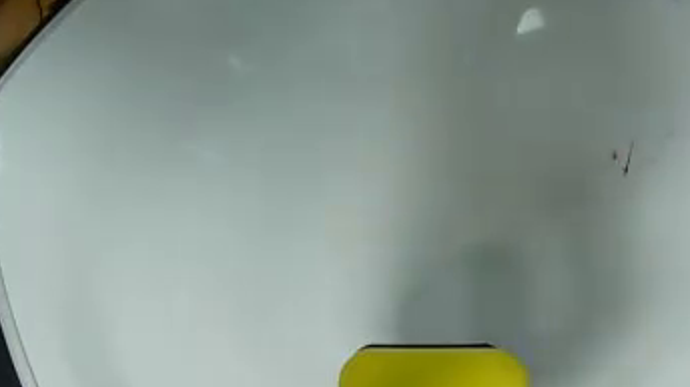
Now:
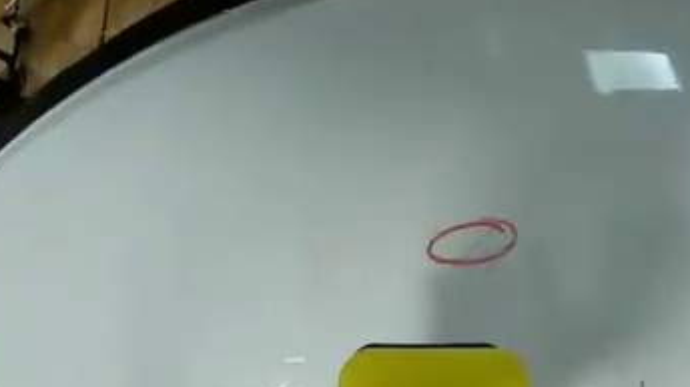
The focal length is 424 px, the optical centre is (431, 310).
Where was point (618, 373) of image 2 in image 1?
out of view
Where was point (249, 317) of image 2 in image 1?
out of view
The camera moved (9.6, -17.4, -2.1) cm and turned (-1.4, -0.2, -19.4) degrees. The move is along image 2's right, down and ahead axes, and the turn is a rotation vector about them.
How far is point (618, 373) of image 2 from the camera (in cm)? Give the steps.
In image 1: out of view, so can't triangulate
Depth by eye ≈ 18.1 cm
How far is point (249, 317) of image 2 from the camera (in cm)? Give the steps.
In image 1: out of view, so can't triangulate
Depth by eye ≈ 18.1 cm
